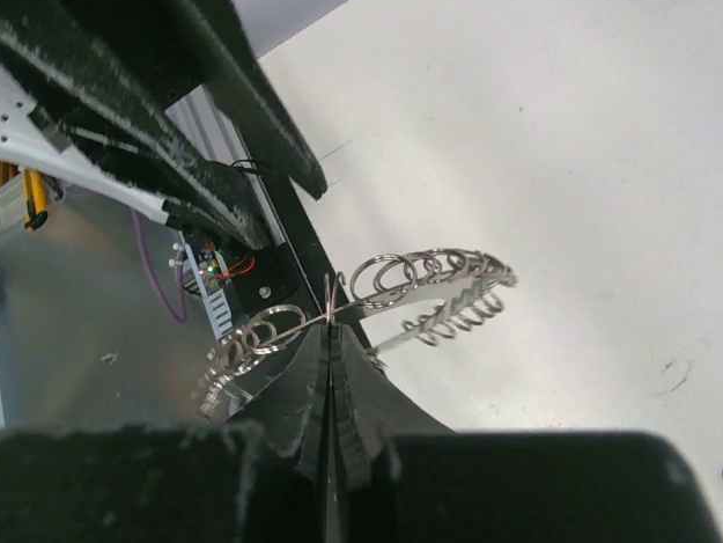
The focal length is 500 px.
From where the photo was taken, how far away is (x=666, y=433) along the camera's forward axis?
0.44 metres

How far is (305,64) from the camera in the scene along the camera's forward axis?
2.238 ft

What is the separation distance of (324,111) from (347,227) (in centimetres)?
17.0

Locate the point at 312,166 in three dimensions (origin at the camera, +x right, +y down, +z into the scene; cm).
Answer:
(-1.5, -3.3, 15.6)

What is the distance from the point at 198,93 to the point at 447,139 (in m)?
0.39

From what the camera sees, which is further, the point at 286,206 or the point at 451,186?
the point at 286,206

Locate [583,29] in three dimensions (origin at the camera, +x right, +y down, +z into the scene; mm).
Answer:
(251, -274, 577)

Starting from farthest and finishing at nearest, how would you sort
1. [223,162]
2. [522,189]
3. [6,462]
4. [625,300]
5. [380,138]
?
[223,162] > [380,138] > [522,189] > [625,300] > [6,462]

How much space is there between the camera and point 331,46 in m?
0.68

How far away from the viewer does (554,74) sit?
0.57 metres

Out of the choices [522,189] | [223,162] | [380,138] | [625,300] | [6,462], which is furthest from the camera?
[223,162]

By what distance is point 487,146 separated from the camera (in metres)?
0.57

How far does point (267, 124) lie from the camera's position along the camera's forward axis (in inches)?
5.90

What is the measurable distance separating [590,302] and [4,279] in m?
0.81

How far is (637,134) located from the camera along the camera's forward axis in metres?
0.52

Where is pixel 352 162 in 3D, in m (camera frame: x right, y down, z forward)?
(-0.012, -0.133, 0.613)

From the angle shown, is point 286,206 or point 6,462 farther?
point 286,206

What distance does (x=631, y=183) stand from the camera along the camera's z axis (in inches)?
20.13

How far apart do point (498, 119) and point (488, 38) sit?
0.12 metres

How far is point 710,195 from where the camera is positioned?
0.49 m

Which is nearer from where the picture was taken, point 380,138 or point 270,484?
point 270,484

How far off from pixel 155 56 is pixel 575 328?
0.44 m

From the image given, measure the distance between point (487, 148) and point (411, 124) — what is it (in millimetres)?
98
